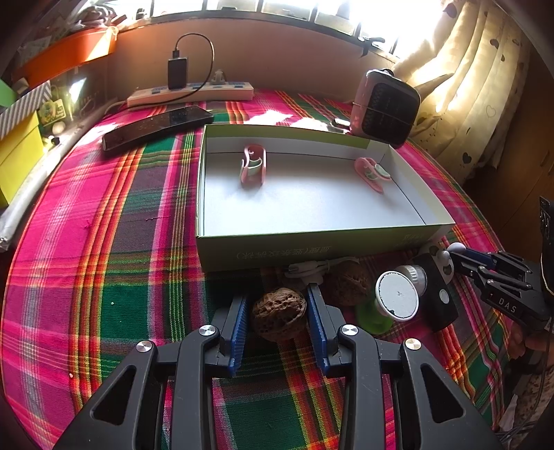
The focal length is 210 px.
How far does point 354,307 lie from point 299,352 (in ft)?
0.160

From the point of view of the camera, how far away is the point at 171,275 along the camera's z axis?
4.88 inches

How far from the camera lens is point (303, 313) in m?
0.101

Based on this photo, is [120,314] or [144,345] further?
[120,314]

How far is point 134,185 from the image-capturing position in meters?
0.166

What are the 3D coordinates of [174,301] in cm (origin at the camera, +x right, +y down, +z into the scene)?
(-6.2, 4.0, 11.4)

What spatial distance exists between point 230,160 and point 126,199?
110 mm

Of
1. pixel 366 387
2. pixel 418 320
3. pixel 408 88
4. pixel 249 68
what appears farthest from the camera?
pixel 249 68

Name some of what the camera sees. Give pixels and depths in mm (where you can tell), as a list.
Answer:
- open cardboard box (311, 238): 121 mm
- walnut (278, 313): 97 mm
- white cable (311, 268)
- plaid tablecloth (103, 242): 124 mm
- black charger (177, 72): 280 mm

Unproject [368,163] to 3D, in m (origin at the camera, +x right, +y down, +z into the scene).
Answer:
(0.106, -0.083, 0.220)

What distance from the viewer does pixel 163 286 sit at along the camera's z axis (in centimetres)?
11.8

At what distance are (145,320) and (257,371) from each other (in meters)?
0.071

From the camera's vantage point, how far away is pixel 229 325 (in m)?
0.081

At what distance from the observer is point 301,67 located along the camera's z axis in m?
0.431

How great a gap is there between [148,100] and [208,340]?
1.379 feet

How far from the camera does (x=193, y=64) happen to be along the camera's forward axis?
14.56 inches

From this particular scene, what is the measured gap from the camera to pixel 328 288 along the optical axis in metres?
0.132
